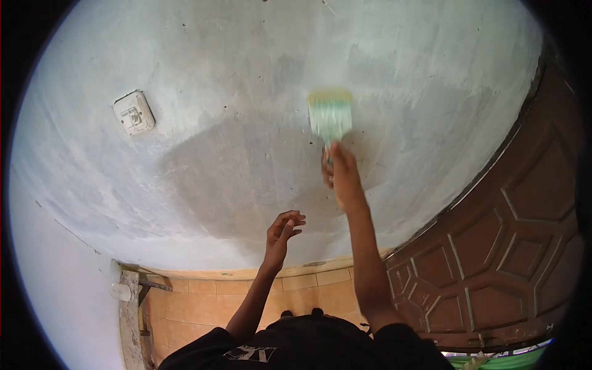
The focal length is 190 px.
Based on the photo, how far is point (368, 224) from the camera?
33.1 cm

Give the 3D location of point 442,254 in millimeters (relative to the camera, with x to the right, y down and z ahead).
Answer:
(770, 339, 770)

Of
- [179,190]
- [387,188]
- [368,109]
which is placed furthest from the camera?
[387,188]

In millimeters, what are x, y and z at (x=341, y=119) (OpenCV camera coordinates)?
(69, -121, 295)

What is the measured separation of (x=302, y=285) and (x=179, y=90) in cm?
156.6

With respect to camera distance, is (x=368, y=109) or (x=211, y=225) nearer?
(x=368, y=109)

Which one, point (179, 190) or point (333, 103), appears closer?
point (333, 103)

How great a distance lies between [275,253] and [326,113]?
303 millimetres

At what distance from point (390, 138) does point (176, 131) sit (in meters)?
0.432

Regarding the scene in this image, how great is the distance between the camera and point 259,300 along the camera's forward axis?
0.398 meters

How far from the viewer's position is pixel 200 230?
60.7cm

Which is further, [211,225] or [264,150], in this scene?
[211,225]

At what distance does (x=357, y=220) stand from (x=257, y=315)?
34.0cm

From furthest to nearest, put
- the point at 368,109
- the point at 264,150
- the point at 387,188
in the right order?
the point at 387,188 > the point at 264,150 > the point at 368,109

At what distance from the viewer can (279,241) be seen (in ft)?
1.331

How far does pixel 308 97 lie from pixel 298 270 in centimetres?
126.2

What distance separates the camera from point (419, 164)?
1.538 ft

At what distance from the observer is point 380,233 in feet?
2.907

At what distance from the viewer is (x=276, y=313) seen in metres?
1.314

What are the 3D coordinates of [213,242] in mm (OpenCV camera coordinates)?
(-350, 202, 691)

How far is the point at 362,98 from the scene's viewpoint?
0.287 metres

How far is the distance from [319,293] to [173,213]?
1341 mm

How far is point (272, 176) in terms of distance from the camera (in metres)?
0.437
